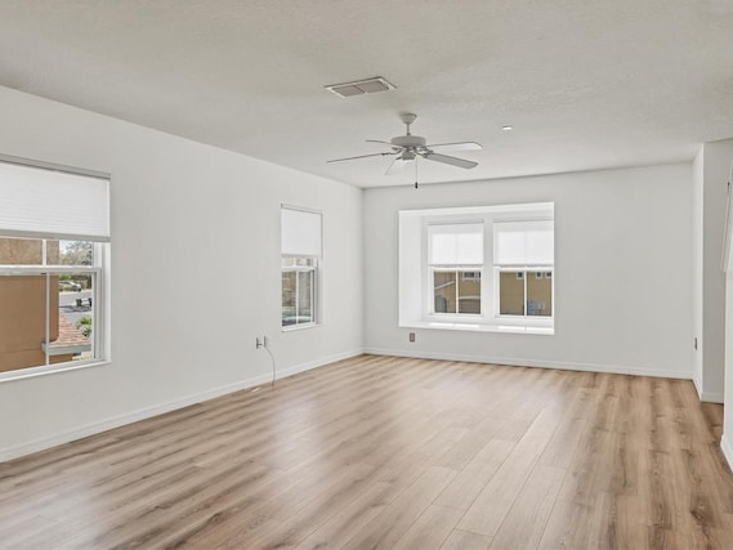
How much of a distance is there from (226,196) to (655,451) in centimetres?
431

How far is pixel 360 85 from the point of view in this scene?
363cm

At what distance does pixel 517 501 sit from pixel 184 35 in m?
3.04

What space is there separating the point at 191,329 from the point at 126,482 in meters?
2.04

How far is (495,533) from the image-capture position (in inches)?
107

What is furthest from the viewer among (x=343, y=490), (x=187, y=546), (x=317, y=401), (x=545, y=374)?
(x=545, y=374)

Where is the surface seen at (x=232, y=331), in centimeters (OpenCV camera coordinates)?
(-137, 58, 574)

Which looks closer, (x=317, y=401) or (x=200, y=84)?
(x=200, y=84)

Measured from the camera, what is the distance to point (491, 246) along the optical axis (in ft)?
26.1

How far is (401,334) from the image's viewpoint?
26.5 feet

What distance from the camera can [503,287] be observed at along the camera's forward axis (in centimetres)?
795

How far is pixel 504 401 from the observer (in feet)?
17.6

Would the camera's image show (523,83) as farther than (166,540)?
Yes

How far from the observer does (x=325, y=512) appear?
2947mm

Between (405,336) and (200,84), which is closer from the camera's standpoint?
(200,84)

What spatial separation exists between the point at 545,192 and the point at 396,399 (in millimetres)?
3425

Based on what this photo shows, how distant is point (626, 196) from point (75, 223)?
5.82 m

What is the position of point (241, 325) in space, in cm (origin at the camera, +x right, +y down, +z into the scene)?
(-130, 52, 586)

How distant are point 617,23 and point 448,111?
1.62m

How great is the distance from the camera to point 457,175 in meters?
7.09

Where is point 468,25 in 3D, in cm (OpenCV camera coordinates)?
(50, -124, 281)

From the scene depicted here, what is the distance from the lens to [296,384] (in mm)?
6116

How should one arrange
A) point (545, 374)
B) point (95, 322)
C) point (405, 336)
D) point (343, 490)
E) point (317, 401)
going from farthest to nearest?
point (405, 336) > point (545, 374) > point (317, 401) > point (95, 322) > point (343, 490)
